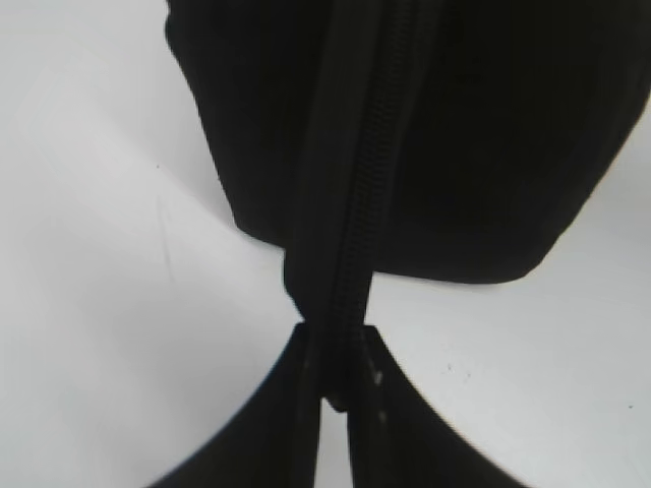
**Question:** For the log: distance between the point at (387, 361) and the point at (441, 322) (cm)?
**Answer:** 16 centimeters

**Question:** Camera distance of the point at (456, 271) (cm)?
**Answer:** 25 centimeters

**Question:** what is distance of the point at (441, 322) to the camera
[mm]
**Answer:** 252 millimeters

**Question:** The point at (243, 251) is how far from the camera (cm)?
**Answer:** 27 centimeters

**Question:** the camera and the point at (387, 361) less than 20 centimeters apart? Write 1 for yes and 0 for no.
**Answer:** 1

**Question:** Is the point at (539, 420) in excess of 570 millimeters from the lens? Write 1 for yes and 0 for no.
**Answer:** 0

